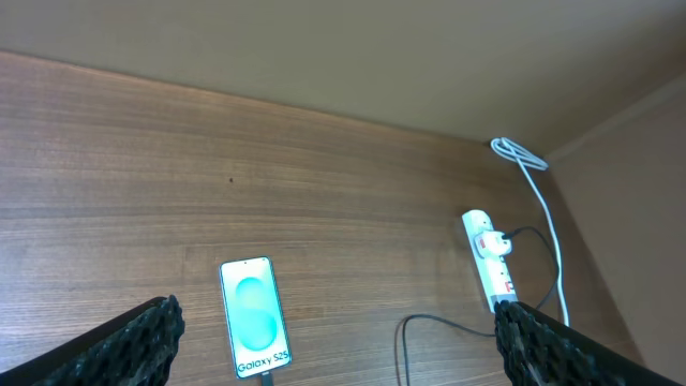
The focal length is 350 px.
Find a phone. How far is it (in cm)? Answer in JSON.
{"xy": [258, 338], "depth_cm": 43.6}
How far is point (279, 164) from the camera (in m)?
0.580
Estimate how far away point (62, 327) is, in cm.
36.3
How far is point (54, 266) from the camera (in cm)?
38.4
